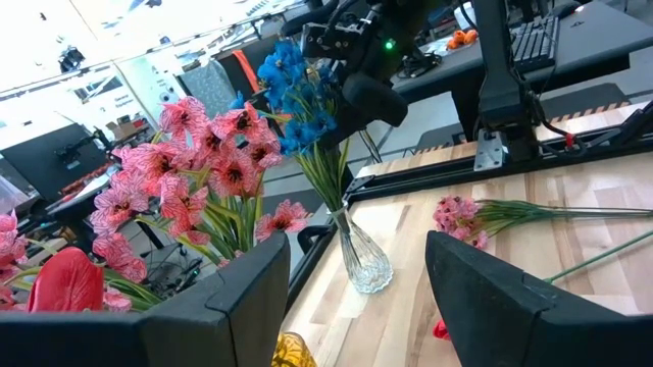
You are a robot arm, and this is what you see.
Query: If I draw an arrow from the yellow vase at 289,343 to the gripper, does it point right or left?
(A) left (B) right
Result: B
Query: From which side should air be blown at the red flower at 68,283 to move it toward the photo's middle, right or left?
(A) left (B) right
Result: A
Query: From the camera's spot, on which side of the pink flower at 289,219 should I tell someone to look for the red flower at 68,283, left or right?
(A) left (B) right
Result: A
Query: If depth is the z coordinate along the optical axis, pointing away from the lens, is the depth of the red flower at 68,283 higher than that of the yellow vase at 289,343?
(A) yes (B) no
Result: B
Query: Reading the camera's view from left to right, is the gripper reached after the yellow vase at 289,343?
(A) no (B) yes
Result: B
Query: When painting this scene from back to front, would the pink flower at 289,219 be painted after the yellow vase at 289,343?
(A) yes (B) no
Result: A
